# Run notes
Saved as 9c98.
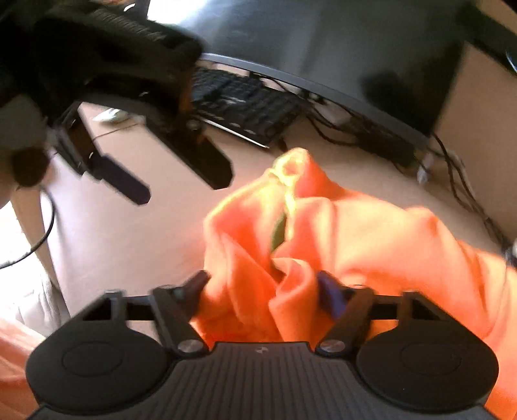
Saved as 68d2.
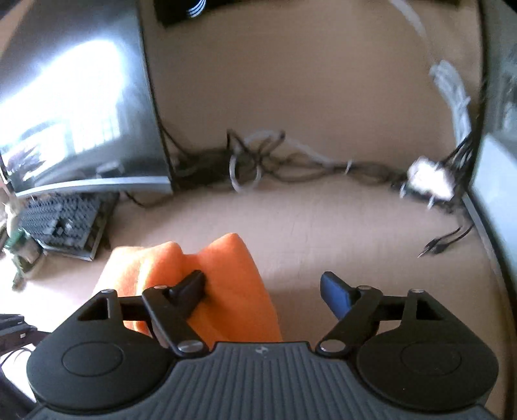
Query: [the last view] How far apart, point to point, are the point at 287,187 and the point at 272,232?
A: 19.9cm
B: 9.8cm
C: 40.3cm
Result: B
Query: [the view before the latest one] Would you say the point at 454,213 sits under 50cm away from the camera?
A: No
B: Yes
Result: B
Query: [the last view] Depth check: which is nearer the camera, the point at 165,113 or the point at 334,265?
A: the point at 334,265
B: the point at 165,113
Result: A
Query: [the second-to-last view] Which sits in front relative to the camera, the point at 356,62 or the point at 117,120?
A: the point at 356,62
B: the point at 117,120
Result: A
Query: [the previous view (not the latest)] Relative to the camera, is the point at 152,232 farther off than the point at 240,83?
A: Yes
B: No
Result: B
